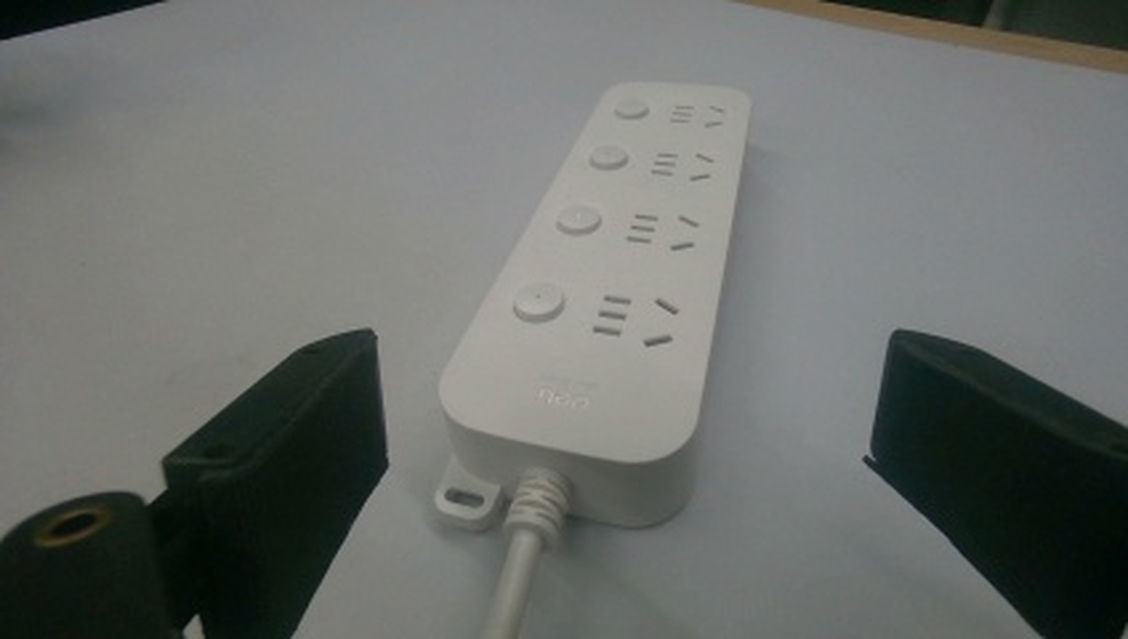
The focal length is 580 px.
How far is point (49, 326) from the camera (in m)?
0.222
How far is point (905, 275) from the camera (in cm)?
21.6
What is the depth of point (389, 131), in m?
0.322
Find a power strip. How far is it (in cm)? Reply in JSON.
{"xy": [613, 267], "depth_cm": 17.8}
